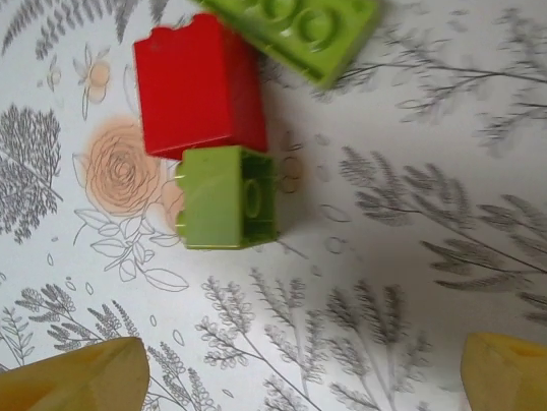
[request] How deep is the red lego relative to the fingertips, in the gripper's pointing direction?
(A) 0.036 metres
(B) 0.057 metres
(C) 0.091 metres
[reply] (B) 0.057 metres
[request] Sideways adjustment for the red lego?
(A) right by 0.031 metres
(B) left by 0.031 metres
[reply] (B) left by 0.031 metres
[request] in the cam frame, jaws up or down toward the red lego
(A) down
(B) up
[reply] (B) up
